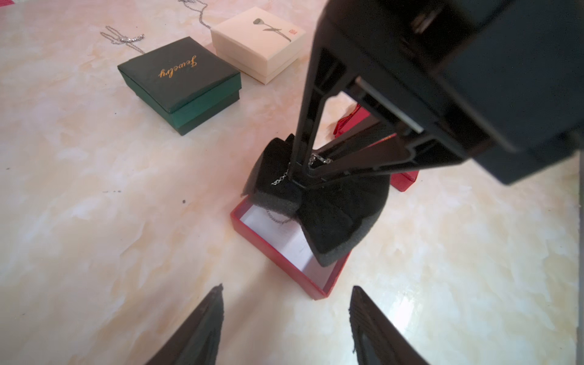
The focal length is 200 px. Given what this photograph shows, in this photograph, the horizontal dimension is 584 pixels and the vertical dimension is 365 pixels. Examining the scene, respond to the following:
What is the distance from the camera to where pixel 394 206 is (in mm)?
196

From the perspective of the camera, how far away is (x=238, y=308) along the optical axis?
0.142 m

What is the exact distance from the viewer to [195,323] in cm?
7.1

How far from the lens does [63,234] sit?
0.152 meters

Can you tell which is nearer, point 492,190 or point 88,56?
point 492,190

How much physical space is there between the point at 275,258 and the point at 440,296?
13.4cm

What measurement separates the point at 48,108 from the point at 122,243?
17.1 centimetres

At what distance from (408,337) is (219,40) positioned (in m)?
0.337

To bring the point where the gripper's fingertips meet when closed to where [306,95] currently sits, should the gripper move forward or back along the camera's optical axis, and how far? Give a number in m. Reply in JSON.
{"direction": "back", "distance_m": 0.026}

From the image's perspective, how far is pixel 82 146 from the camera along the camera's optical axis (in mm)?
190

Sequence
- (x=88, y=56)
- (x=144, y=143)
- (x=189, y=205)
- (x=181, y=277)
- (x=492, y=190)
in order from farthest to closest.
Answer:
(x=88, y=56), (x=492, y=190), (x=144, y=143), (x=189, y=205), (x=181, y=277)

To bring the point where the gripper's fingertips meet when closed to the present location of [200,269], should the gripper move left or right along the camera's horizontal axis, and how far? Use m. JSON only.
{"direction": "left", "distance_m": 0.065}

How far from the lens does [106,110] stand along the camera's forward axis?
0.701 feet

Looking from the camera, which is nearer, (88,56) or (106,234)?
(106,234)

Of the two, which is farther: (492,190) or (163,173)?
(492,190)

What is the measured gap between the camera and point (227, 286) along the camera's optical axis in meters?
0.148

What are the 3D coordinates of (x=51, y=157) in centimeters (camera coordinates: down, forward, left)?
(-1.7, 18.1, 21.1)

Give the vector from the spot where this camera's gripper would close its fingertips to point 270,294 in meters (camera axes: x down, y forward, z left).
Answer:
(0.029, 0.053, 0.013)

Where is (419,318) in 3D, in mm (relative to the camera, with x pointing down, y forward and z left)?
(98, 152, -98)

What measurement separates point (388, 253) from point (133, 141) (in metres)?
0.255

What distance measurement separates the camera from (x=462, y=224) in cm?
19.6

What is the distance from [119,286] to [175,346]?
0.116 metres

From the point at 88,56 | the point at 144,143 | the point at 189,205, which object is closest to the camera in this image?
the point at 189,205

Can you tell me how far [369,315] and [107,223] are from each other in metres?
0.192

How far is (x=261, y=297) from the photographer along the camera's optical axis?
0.147 metres

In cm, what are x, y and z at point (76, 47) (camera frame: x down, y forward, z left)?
(-15.4, 25.7, 26.8)

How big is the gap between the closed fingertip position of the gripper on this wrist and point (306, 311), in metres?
0.065
